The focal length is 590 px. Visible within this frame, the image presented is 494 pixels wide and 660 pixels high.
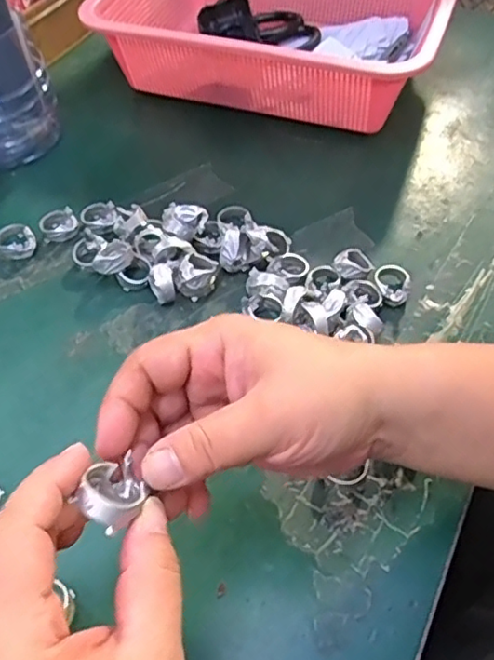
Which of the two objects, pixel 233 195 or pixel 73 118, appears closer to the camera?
pixel 233 195

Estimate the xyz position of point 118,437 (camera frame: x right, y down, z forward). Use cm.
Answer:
(-5.0, 4.2, 23.2)

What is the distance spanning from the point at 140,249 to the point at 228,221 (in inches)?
2.67

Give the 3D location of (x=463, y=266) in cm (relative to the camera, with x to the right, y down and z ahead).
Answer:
(15.3, -4.5, 41.9)

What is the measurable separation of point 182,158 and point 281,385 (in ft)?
1.086

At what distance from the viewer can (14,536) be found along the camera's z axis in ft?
0.611

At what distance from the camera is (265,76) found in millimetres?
471

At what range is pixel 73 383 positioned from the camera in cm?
37.2

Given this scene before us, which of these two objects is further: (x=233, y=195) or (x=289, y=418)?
(x=233, y=195)

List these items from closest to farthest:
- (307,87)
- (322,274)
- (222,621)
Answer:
1. (222,621)
2. (322,274)
3. (307,87)

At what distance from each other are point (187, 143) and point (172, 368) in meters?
0.329

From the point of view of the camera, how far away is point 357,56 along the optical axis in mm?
532

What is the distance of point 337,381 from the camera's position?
9.17 inches

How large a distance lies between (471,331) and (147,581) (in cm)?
26.8

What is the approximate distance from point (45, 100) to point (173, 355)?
1.179ft

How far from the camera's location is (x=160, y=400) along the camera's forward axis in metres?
0.253

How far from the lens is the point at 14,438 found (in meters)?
0.348

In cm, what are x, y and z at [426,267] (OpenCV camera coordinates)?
(12.6, -4.4, 41.5)

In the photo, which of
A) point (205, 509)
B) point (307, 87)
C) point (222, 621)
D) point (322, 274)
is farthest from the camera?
point (307, 87)

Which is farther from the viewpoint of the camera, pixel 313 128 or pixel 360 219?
pixel 313 128

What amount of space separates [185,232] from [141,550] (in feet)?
0.831

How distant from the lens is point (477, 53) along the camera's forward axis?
1.856ft

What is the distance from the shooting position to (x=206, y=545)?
311mm
